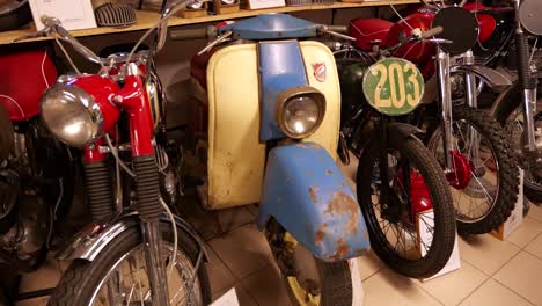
What is the distance between the camera and the vintage motorcycle located at x=396, y=162? Round it.
Answer: Estimated at 207 centimetres.
width check, the green number plate vs 10 centimetres: is it wider
Yes or no?
Answer: yes
Could you check which is nearer to the camera, the green number plate or the motorcycle front fender located at x=112, y=231?
Answer: The motorcycle front fender is closer.
In this image, is the yellow body panel located at x=246, y=121 narrower than 26 centimetres? Yes or no?
Answer: no
